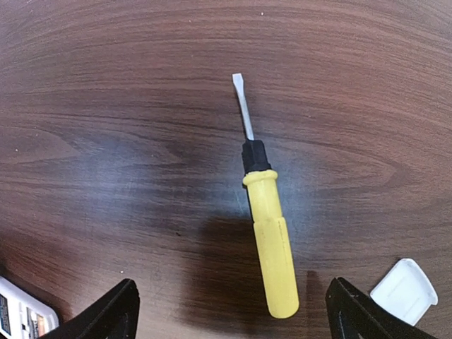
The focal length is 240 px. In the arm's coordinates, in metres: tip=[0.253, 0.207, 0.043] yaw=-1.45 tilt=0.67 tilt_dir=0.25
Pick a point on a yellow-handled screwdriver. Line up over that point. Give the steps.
Yellow-handled screwdriver: pixel (272, 247)
Where the gripper would land: (240, 278)
Offset right in the image ≈ 0.019 m
Offset up in the image ≈ 0.020 m
Image right, in the arm's axes = (cos(yaw), sin(yaw)) = (cos(-1.45), sin(-1.45)) = (0.121, -0.993)
Image up, in the arm's axes = (-sin(yaw), cos(yaw)) = (0.993, 0.121)
Move = offset right * image right + offset up * image up = 0.019 * (0.121, -0.993) + 0.020 * (0.993, 0.121) = (0.022, -0.016) m
Goal = tip + move = (0.253, 0.207) + (0.022, -0.016) = (0.275, 0.191) m
Distance to move = sqrt(0.022^2 + (-0.016)^2) = 0.027 m
Lined up already (within 0.02 m)? 0.027 >= 0.02, so no
